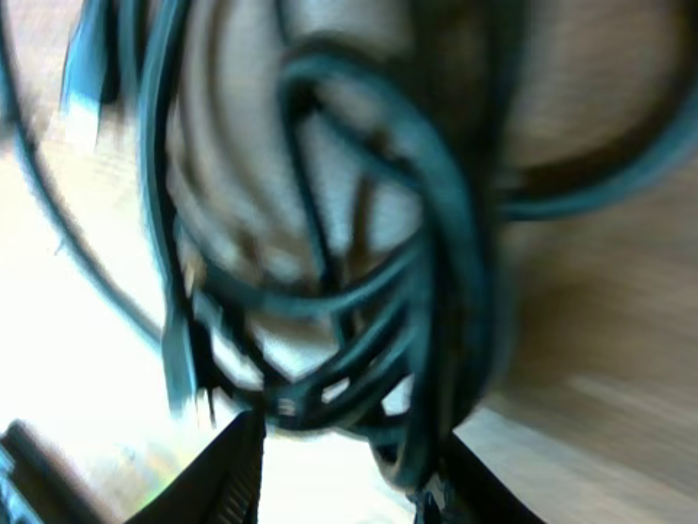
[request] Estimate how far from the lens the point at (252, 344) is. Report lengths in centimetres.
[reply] It's roughly 14.0 cm from the lens.
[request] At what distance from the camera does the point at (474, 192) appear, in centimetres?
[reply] Estimated at 8.4 cm.
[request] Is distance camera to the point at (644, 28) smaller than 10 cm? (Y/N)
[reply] Y.
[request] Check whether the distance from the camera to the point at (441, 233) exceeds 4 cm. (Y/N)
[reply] Y.
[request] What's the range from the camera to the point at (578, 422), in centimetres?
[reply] I'd say 9.1 cm.
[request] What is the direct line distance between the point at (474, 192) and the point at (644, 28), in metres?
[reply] approx 0.034 m
